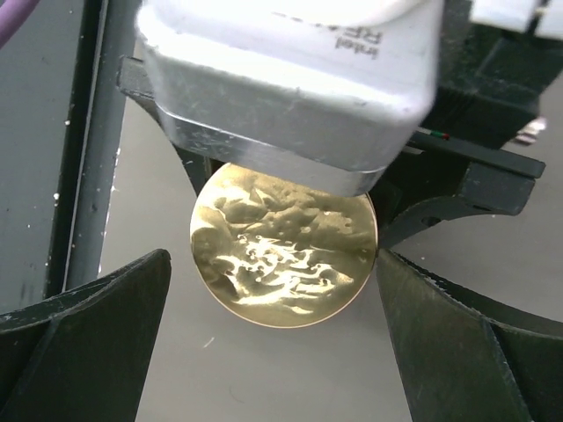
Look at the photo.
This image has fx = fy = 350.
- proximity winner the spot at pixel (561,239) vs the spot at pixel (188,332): spot at pixel (561,239)
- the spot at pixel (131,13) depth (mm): 232
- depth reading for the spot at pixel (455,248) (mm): 203
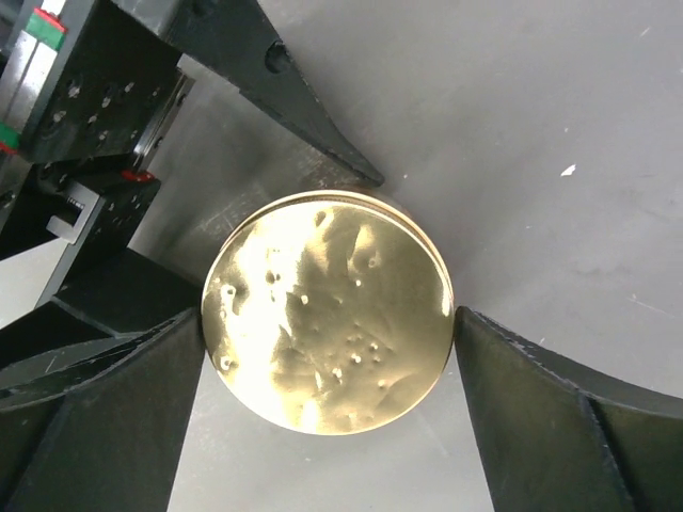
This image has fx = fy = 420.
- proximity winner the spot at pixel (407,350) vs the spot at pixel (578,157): spot at pixel (407,350)
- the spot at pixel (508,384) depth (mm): 102
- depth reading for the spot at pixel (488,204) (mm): 184
